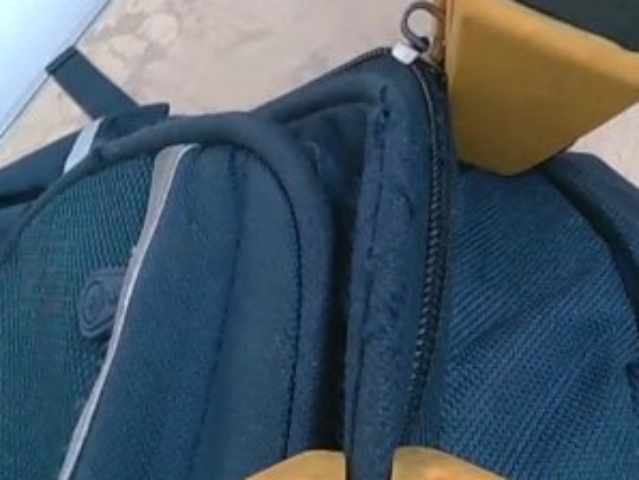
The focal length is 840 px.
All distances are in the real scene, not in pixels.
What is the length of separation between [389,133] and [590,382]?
0.048 meters

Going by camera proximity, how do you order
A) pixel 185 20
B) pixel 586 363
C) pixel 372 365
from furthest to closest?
1. pixel 185 20
2. pixel 586 363
3. pixel 372 365

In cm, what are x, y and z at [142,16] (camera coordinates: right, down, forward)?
(-11.8, -15.0, 55.4)

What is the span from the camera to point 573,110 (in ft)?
0.433

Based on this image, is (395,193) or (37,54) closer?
(395,193)

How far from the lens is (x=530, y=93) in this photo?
0.432ft

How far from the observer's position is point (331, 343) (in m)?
0.127

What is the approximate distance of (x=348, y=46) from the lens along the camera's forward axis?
448mm

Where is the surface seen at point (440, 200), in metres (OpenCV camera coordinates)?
(0.018, -0.006, 0.120)

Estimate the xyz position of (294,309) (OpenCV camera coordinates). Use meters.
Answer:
(-0.004, 0.011, 0.134)

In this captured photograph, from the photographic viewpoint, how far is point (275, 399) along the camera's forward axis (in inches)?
4.95

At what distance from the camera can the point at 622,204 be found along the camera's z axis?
0.487ft

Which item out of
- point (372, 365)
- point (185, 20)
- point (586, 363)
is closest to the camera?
point (372, 365)

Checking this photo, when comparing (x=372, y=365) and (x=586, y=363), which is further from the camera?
(x=586, y=363)

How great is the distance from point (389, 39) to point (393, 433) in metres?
0.371

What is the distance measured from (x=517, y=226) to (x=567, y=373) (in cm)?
2.9

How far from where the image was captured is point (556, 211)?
0.147m

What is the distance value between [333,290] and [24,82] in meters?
0.533

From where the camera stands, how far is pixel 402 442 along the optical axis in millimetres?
92

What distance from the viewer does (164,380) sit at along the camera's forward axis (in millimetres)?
151

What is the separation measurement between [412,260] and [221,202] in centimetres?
6.6

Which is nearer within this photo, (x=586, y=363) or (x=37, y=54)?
(x=586, y=363)

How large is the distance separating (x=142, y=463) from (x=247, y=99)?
0.328 metres
